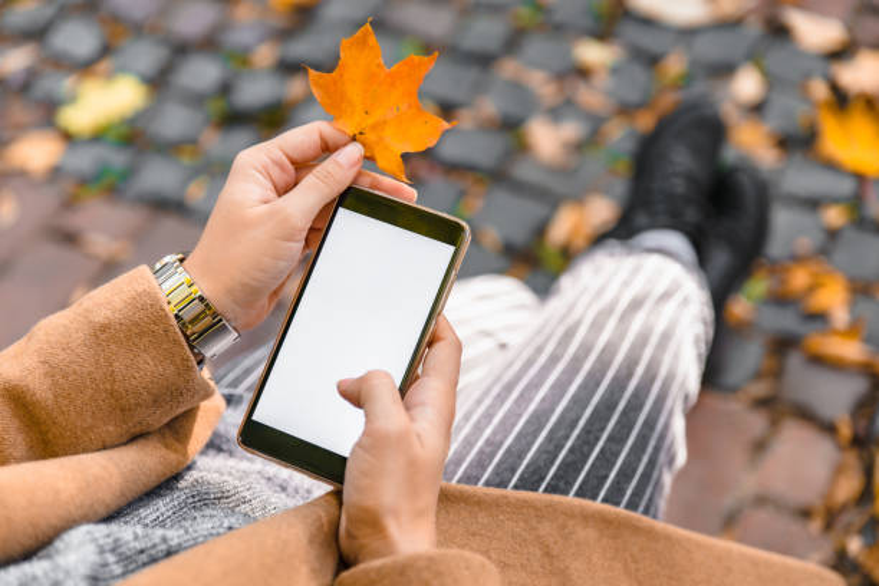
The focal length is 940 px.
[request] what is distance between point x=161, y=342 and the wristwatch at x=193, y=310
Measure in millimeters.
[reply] About 24 mm
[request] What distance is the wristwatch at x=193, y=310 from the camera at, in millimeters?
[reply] About 464 mm
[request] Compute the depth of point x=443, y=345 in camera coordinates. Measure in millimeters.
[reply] About 467 mm
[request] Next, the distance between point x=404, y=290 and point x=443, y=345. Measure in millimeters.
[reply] About 36 mm
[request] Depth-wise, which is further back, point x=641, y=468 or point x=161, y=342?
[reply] Point x=641, y=468
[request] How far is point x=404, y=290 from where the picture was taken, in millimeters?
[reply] About 480 mm
